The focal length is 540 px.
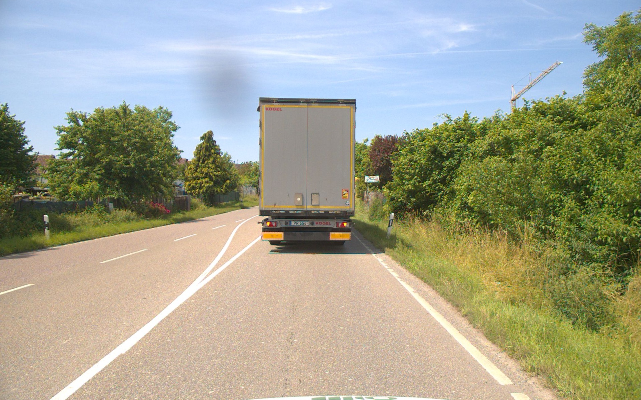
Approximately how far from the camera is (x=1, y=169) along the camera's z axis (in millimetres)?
19191

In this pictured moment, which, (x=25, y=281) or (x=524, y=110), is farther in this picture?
(x=524, y=110)

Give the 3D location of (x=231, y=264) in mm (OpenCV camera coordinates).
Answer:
(-2112, 1440, 12043)

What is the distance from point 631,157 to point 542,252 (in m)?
2.27

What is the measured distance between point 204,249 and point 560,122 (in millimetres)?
10083

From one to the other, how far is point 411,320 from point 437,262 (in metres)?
5.70

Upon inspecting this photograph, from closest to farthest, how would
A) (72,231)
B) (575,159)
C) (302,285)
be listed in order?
(302,285) → (575,159) → (72,231)

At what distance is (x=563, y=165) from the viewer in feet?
36.5

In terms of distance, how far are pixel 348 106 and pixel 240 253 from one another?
4658mm

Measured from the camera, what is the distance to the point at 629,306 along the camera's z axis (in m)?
8.21

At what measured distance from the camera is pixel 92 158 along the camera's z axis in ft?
106

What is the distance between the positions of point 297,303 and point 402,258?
486 cm

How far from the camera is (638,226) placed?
882 cm

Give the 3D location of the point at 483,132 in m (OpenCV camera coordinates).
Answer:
(6.10, -2.35, 20.81)

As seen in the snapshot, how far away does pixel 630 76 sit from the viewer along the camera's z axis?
40.7 feet

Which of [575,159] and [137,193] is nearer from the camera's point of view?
[575,159]

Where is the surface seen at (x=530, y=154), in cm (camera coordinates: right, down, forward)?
(500, -99, 1313)

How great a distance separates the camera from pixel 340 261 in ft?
41.6

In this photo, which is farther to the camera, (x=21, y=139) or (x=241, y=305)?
(x=21, y=139)

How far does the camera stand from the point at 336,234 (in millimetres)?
14135

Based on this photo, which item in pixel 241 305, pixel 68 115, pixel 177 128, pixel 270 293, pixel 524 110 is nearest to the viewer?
pixel 241 305

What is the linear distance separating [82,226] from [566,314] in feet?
68.6

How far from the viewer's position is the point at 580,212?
1026 cm
